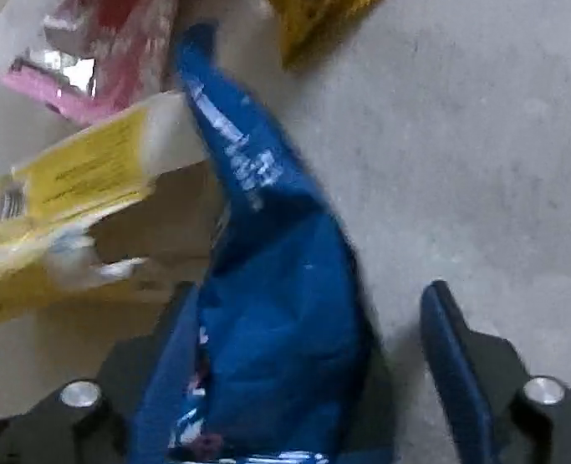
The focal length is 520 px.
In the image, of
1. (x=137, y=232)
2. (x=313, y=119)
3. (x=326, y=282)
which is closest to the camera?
(x=326, y=282)

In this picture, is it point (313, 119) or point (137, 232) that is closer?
point (137, 232)

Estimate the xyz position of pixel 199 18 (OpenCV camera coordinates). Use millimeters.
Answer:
(-36, -86, 196)

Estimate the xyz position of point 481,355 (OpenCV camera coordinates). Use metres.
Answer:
(0.036, 0.024, 0.090)

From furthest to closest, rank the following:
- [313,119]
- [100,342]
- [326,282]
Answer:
[100,342]
[313,119]
[326,282]

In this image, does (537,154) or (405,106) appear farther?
(405,106)

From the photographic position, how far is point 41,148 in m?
0.239

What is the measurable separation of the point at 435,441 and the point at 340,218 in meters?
0.068

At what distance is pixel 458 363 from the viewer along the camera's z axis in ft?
0.299

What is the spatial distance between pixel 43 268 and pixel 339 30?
120 millimetres

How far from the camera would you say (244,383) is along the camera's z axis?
0.109 meters

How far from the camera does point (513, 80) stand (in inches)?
4.98

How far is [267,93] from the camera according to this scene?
0.169 meters

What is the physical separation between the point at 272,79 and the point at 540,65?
88 mm

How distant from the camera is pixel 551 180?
118 millimetres

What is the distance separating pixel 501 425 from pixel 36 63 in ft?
0.686

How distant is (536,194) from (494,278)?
2.4cm

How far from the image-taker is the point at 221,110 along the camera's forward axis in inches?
4.78

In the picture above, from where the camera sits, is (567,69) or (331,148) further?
(331,148)

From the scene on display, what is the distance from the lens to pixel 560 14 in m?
0.121

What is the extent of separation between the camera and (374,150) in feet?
0.477

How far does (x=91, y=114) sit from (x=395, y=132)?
12.2 centimetres

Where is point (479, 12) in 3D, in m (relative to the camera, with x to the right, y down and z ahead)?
(0.058, -0.064, 0.135)
